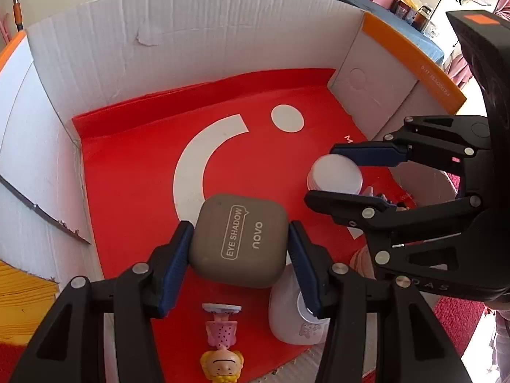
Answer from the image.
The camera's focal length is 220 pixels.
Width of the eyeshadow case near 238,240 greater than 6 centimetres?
No.
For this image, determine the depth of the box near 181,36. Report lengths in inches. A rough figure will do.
5 inches.
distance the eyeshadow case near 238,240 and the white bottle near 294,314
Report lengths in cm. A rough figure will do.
5 centimetres.
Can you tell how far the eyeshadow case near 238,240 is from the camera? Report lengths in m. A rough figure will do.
0.10 metres.
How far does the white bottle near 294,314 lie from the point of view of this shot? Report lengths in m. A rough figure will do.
0.10 metres.
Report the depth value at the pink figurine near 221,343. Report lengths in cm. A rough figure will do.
9 centimetres.
